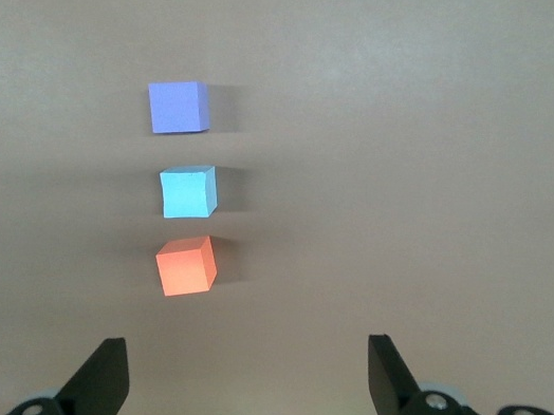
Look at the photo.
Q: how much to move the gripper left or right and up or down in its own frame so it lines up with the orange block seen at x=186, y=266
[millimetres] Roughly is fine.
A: Left: 103 millimetres / down: 80 millimetres.
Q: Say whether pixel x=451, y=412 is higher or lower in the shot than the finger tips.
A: Lower.
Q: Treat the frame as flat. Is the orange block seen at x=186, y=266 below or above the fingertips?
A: Above.
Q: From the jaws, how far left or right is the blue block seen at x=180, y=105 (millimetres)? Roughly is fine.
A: Left: 100 millimetres.
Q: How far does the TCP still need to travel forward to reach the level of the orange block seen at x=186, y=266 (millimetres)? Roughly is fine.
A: 372 millimetres.
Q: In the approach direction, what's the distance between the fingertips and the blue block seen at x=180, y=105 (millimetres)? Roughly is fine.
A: 345 millimetres.
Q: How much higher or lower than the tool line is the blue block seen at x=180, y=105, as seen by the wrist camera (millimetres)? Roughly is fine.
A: Up: 128 millimetres.
